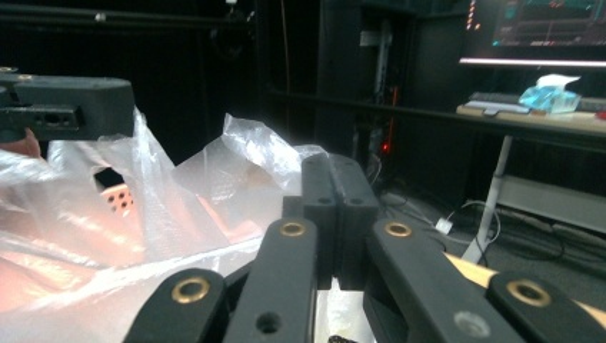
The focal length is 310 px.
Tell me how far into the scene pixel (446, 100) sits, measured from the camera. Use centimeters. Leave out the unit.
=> 169.1
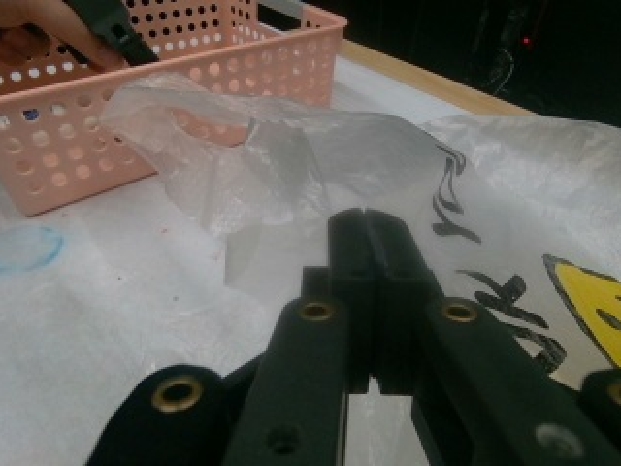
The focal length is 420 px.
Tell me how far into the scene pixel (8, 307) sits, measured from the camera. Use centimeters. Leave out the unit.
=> 23.2
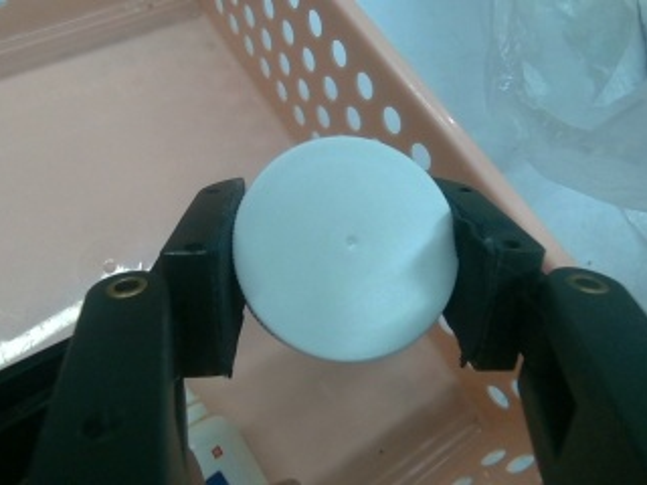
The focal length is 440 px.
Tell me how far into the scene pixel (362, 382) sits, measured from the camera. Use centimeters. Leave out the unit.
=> 17.0
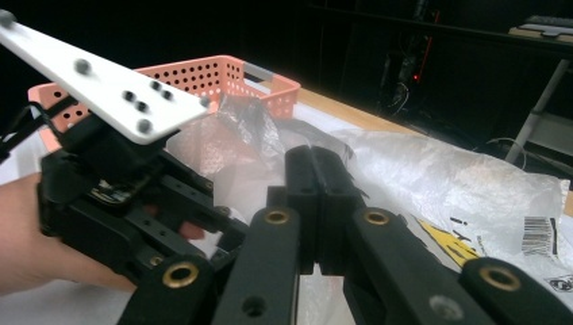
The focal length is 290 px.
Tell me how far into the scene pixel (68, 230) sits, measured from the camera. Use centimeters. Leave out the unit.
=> 14.0
